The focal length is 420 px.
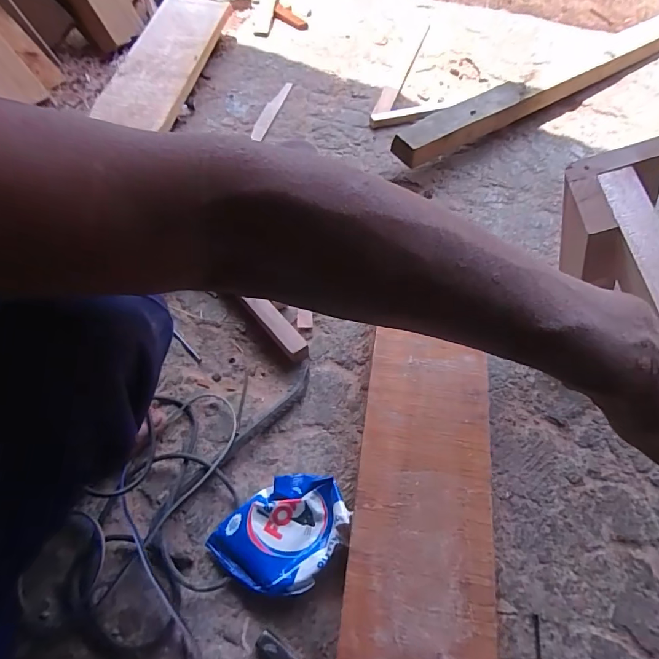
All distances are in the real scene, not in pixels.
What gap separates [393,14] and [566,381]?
130.0 cm

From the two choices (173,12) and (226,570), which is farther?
(173,12)

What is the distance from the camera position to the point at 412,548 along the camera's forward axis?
0.448m

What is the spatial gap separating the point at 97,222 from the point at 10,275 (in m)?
0.046

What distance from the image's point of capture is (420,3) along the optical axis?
4.120 ft

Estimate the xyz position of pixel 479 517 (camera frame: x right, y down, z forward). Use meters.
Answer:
(0.165, 0.206, 0.463)

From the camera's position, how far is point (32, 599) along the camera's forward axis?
47.6 centimetres

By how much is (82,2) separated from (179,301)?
819mm

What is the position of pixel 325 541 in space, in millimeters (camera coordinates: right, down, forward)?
(-5, 247, 490)

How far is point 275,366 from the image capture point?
2.117 feet

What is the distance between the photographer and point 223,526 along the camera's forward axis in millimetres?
497

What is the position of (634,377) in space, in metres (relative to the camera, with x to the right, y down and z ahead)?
(0.151, 0.024, 0.208)

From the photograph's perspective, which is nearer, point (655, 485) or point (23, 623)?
point (23, 623)

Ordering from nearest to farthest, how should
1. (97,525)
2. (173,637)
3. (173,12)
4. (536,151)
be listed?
1. (173,637)
2. (97,525)
3. (536,151)
4. (173,12)

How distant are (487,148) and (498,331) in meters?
0.837

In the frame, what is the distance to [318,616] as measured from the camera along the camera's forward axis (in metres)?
0.472

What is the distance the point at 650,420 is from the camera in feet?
0.715

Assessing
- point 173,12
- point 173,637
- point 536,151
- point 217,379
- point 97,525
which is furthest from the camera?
point 173,12

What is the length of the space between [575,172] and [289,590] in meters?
0.521

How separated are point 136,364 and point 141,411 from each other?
4.4 cm

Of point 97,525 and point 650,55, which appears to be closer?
point 97,525

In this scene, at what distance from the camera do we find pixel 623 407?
219 millimetres

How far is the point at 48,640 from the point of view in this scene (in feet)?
1.494
